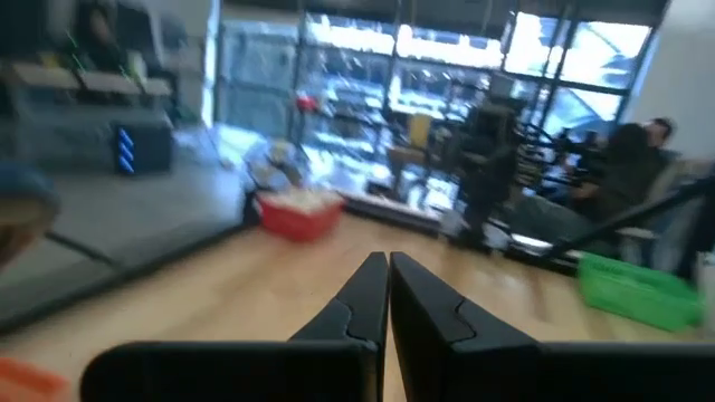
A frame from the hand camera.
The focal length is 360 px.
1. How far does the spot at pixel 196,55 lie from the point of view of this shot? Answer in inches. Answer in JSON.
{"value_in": 166.6}
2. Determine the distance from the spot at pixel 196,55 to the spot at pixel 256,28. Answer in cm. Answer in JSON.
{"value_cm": 82.4}
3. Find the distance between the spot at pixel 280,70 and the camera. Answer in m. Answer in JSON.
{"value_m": 4.514}
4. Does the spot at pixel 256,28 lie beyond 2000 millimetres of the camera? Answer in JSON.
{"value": true}
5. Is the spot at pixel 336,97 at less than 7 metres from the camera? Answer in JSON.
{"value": true}
